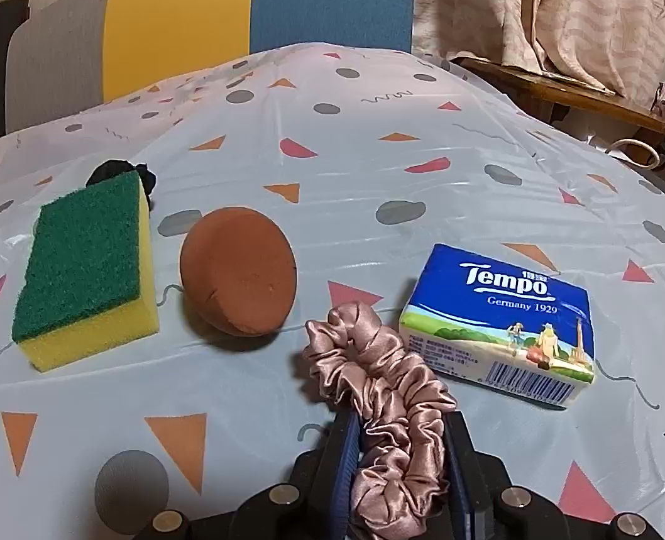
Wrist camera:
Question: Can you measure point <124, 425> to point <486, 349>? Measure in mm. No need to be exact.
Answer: Estimated: 135 millimeters.

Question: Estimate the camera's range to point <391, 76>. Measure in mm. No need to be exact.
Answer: Approximately 461 millimeters.

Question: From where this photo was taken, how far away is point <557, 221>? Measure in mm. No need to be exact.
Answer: The depth is 231 millimeters.

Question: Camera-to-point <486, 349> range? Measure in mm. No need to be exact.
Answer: It's roughly 120 millimeters from the lens.

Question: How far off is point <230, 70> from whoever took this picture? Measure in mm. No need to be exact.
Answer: Close to 642 millimeters.

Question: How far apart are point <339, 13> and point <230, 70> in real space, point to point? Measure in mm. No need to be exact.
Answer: Estimated: 316 millimeters.

